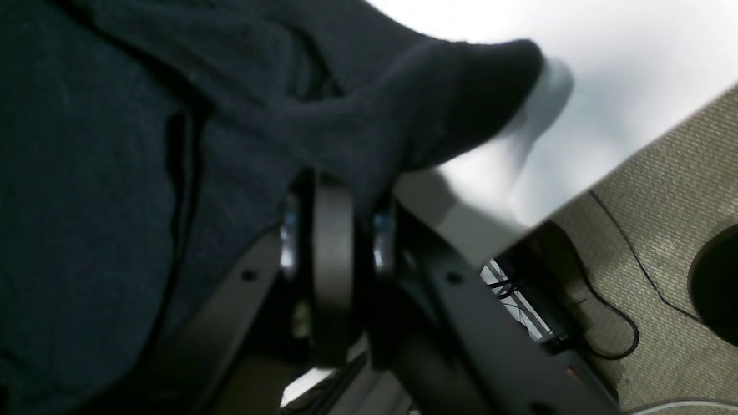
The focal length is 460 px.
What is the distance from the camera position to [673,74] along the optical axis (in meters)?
0.11

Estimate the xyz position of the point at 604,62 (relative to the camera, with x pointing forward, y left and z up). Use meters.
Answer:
(0.112, -0.055, 0.034)

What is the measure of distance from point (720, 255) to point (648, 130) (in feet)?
2.65

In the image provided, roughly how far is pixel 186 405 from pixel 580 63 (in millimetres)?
111

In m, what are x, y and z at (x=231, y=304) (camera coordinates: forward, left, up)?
(0.076, 0.024, -0.017)

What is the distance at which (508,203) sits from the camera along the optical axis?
128mm

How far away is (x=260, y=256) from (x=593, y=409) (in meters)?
0.06

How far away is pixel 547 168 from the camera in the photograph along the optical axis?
12.2cm

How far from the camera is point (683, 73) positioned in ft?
0.35

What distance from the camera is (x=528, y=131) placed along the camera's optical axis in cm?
12.1

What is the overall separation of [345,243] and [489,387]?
0.04 m

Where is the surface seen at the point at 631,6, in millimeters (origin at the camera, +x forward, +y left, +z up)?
(110, -59, 45)

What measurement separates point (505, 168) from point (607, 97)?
0.03 metres

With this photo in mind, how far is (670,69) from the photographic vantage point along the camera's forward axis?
4.26 inches

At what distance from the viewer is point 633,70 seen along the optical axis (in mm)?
110

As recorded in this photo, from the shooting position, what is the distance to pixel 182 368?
61 millimetres

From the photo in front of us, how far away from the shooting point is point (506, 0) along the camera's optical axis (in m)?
0.12
